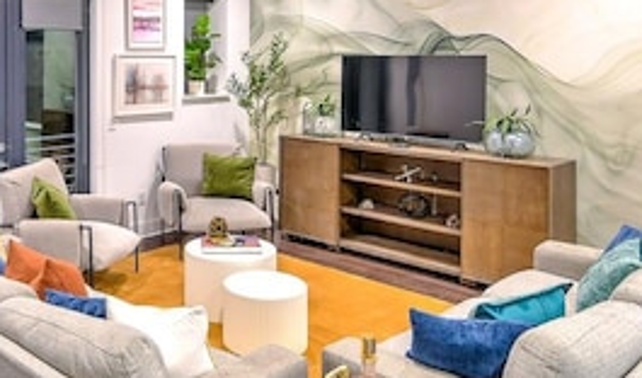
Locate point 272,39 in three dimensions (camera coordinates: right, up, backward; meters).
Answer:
(-0.49, 1.46, -6.93)

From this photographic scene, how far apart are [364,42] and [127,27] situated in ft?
6.72

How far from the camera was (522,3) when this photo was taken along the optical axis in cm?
552

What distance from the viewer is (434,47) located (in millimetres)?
5946

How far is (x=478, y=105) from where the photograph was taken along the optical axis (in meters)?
5.75

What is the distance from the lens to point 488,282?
548 centimetres

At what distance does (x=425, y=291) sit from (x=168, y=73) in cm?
279

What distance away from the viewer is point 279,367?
100 inches

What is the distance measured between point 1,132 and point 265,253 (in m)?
2.22

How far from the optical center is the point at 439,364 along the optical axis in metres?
2.63

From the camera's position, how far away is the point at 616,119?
5.27 m

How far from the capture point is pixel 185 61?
6516 mm

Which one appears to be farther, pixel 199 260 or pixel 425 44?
pixel 425 44

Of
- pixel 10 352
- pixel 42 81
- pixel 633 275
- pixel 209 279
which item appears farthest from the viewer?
pixel 42 81

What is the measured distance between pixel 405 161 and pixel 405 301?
146 centimetres

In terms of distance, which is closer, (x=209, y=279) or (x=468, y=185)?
(x=209, y=279)

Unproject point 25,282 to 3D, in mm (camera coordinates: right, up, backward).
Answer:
(-1247, -400, -2891)

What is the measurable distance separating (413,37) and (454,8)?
40cm

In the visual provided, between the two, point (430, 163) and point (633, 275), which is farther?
point (430, 163)

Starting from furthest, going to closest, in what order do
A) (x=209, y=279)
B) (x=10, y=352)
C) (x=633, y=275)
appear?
(x=209, y=279) > (x=633, y=275) > (x=10, y=352)

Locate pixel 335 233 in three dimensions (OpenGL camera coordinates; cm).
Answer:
(8, -36, -621)

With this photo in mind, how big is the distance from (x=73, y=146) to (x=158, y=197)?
0.91 m

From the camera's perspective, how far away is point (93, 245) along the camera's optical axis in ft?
14.9
